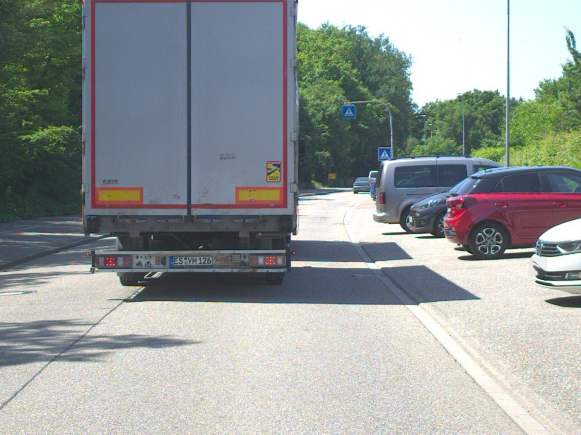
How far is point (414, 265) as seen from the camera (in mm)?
24095

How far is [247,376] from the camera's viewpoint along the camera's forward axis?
36.5 feet

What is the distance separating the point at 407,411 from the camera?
9612 mm

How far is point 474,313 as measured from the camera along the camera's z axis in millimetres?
15595

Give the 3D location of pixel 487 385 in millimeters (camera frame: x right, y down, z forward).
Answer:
(1385, 1171, 10823)

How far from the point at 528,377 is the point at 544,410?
1.30m

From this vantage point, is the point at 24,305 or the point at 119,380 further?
the point at 24,305

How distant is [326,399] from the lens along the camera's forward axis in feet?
32.9

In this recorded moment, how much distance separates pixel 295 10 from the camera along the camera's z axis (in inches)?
699

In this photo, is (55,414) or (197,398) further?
(197,398)

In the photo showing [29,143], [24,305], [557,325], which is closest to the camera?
[557,325]

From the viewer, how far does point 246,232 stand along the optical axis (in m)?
19.4

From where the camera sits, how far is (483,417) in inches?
375

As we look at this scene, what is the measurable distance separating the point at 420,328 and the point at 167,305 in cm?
376

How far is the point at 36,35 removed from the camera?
4774 centimetres

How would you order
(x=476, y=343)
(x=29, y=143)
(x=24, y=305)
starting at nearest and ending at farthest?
(x=476, y=343), (x=24, y=305), (x=29, y=143)

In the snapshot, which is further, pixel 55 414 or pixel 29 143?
pixel 29 143

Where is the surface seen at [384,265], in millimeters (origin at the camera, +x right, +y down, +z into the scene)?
(1500, 764, 24630)

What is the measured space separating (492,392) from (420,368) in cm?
111

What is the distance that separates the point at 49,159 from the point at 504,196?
29.4 metres

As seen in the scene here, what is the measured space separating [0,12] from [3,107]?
2695mm

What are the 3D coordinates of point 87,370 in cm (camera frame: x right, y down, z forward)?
(-151, 113, 1144)

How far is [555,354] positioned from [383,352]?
1388 millimetres
